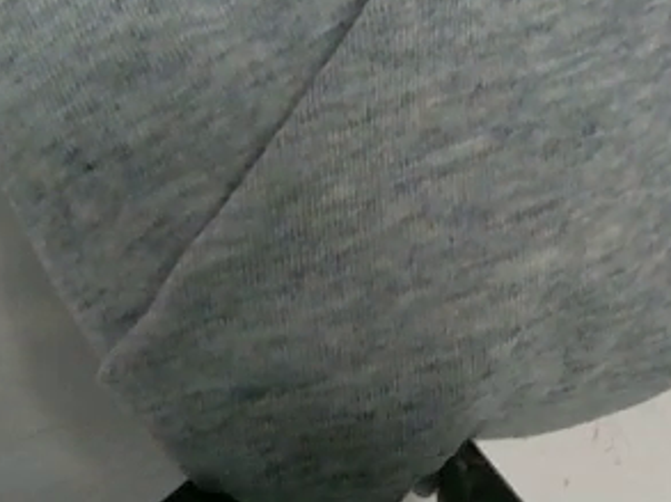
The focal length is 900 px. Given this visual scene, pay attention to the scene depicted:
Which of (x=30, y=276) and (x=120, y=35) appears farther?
(x=30, y=276)

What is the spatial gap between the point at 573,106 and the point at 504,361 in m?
0.036

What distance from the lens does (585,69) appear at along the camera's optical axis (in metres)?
0.124

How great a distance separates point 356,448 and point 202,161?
1.61 inches

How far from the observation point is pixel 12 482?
139mm

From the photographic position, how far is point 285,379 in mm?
112

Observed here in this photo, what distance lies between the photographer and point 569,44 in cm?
12.3

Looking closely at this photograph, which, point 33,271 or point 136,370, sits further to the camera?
point 33,271

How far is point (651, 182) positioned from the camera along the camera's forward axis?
12.9 cm

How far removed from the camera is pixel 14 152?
11.1 cm

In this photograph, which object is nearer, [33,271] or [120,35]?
[120,35]

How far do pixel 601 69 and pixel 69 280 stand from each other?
76 mm

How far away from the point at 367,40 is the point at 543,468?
99mm

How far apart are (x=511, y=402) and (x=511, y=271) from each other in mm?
19

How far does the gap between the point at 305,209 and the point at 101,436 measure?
0.190ft

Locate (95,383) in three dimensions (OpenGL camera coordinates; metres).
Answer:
(-0.038, -0.021, -0.142)

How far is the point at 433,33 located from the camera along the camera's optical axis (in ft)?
0.379

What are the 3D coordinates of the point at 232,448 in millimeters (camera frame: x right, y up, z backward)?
(-13, -25, -113)

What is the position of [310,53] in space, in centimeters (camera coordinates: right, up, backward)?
(-0.3, 2.4, -11.3)

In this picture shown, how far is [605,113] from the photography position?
0.125 metres

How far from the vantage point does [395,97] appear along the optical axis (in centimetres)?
11.4
